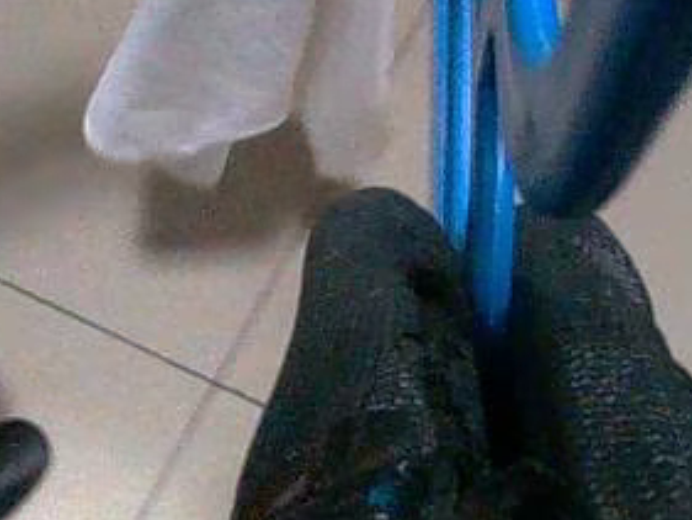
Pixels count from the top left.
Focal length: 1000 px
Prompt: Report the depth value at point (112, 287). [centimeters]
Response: The camera is 90.7 centimeters from point (112, 287).

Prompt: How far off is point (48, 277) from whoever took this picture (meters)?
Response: Its depth is about 0.910 meters.

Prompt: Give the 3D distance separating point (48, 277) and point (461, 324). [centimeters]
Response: Approximately 88.5 centimeters.

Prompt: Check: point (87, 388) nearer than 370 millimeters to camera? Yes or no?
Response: No

